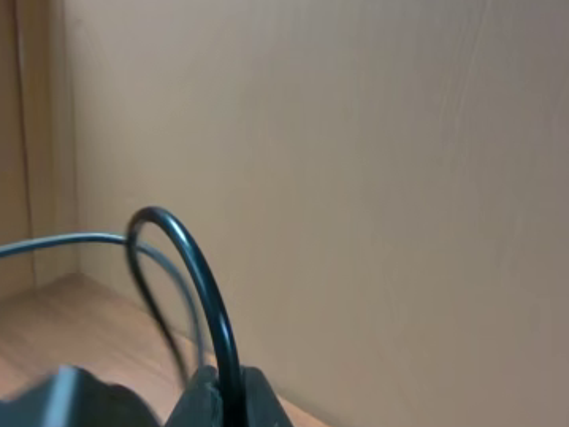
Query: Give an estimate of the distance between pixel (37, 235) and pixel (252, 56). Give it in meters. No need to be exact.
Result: approx. 0.63 m
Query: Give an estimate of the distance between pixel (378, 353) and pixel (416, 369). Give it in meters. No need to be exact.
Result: approx. 0.06 m
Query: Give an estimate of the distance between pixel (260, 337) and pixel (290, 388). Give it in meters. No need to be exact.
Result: approx. 0.10 m
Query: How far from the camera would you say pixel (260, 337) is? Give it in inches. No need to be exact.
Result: approx. 35 in
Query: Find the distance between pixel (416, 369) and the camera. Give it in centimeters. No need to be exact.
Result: approx. 73 cm
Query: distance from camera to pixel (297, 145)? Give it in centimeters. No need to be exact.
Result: approx. 74 cm
